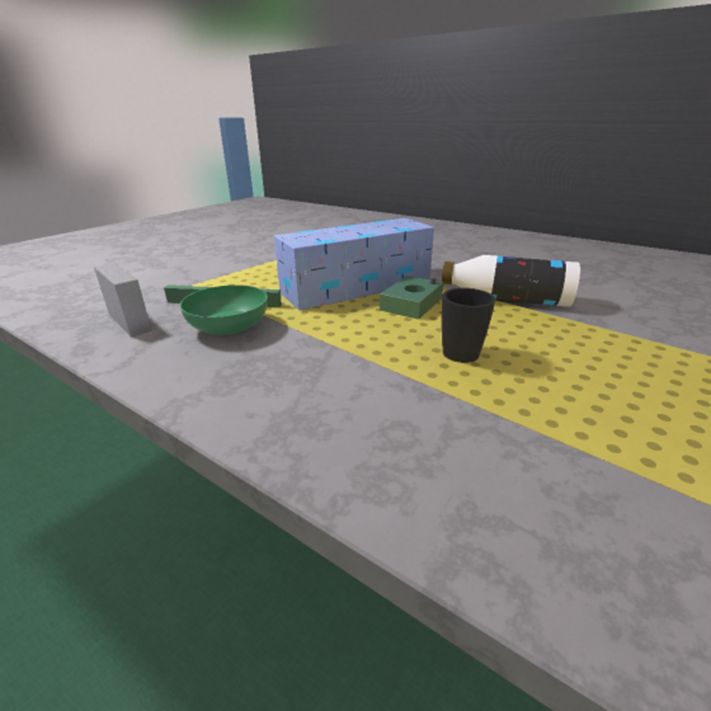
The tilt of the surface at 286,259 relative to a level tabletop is 90 deg.
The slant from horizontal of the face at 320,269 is 90 deg.
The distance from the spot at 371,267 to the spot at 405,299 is 79 millimeters.
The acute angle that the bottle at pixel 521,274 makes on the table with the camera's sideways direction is 18 deg.
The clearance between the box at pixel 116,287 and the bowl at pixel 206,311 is 40 millimeters.
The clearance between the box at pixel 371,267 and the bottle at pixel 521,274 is 28 millimeters.
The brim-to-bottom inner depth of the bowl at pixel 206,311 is 27 millimeters.
